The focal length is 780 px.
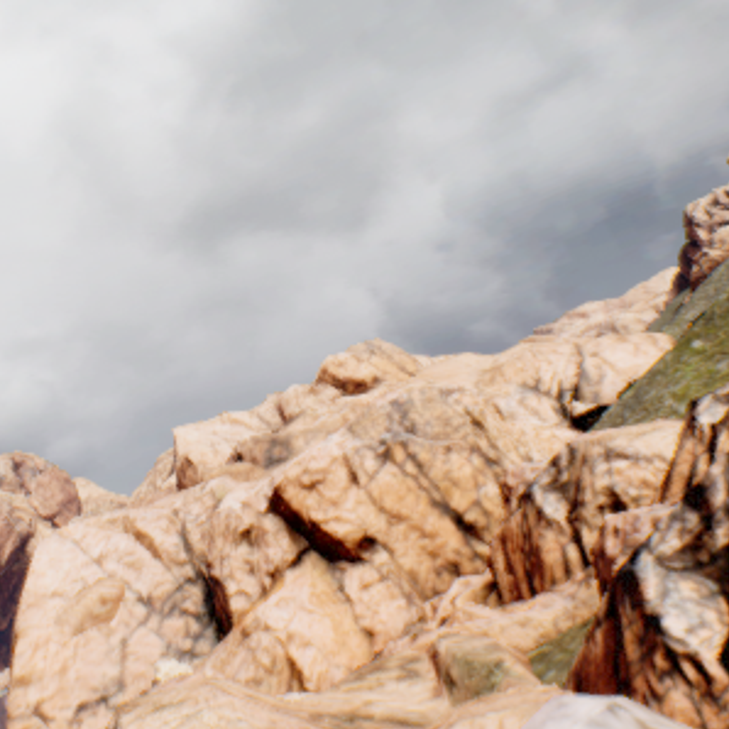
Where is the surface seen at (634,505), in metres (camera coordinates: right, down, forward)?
(12.69, 6.38, 45.15)

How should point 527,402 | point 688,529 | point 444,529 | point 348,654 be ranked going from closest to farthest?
point 688,529 → point 348,654 → point 444,529 → point 527,402

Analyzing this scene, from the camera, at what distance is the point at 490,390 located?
82.7 meters

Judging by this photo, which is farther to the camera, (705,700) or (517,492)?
(517,492)

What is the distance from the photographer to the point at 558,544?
4776 cm

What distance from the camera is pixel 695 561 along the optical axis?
66.9ft

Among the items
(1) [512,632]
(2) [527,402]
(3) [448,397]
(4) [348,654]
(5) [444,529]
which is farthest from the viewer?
(2) [527,402]

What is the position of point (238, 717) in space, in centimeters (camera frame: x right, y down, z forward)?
(-482, 1198, 2999)

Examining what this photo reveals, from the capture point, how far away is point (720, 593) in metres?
19.8

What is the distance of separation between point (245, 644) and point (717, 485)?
47247 mm

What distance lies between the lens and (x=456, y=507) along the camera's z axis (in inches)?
2696

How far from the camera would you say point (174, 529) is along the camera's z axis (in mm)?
75521

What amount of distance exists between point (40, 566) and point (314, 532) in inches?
1056

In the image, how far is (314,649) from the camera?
60.4 meters

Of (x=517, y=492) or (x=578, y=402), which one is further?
(x=578, y=402)

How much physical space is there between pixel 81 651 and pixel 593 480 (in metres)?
46.5

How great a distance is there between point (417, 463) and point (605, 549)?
136ft

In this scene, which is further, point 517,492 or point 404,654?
point 517,492

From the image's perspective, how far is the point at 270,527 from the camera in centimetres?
6945

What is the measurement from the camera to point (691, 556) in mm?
20461

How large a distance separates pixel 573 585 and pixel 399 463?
2814 centimetres

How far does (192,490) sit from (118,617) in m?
13.0

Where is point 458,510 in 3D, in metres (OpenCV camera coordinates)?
(6.42, 10.76, 68.49)
